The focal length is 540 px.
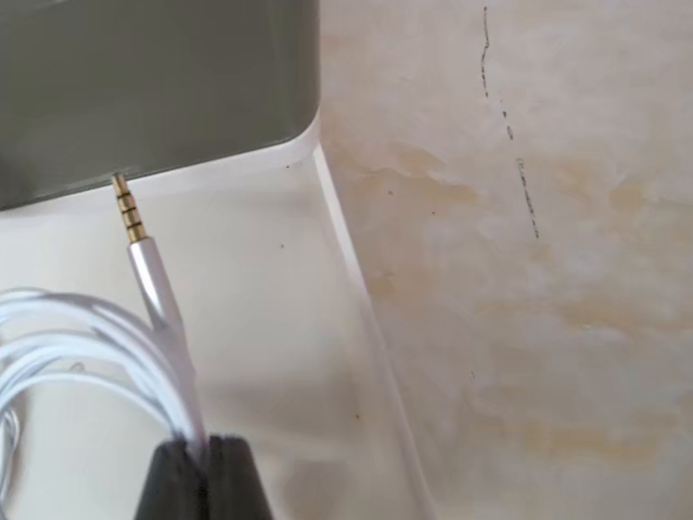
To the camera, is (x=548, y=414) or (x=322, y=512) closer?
(x=322, y=512)

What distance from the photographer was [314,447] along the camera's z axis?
18.6 centimetres

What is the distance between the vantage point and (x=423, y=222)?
0.304 meters

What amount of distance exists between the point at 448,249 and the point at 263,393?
142mm

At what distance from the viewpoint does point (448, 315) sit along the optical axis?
0.286m

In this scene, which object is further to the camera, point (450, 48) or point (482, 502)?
point (450, 48)

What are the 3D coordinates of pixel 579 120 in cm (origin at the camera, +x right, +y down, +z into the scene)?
(12.0, -7.3, 33.1)

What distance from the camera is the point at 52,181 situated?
0.130m

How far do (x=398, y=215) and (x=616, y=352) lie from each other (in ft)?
0.346

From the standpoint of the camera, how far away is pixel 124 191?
13.3cm

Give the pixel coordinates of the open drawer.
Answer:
(363, 328)

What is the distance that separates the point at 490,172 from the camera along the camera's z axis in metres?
0.316

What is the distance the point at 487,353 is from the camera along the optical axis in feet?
0.922

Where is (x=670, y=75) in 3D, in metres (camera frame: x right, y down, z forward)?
(0.169, -0.098, 0.344)

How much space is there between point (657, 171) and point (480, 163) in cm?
8.1

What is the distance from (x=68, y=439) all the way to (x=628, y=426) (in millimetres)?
225

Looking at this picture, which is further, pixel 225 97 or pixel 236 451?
pixel 225 97

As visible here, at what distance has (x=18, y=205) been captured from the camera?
0.438 ft
